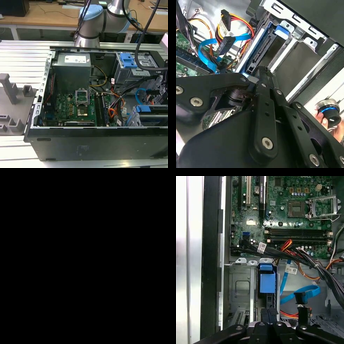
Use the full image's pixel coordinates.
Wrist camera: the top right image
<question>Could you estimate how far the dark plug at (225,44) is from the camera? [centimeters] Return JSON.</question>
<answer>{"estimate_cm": 14.5}</answer>
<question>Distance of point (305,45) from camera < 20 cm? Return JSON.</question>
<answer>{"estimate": false}</answer>
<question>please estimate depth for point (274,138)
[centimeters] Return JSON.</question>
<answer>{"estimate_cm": 6.7}</answer>
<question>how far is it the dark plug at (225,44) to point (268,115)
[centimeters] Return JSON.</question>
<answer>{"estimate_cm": 9.6}</answer>
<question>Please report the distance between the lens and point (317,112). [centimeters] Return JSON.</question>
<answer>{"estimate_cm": 41.1}</answer>
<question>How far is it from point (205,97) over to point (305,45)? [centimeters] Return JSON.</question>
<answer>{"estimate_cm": 23.3}</answer>
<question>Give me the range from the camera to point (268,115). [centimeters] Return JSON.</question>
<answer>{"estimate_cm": 8.2}</answer>
